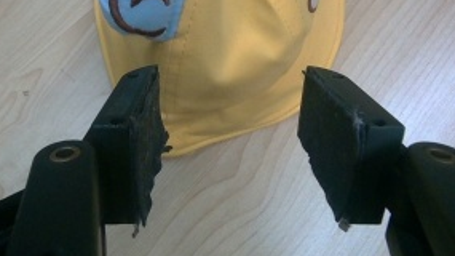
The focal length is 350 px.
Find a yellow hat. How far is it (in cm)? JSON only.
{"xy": [219, 7], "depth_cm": 16.4}
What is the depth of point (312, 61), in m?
0.236
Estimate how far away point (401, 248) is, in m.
0.066
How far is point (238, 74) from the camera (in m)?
0.180
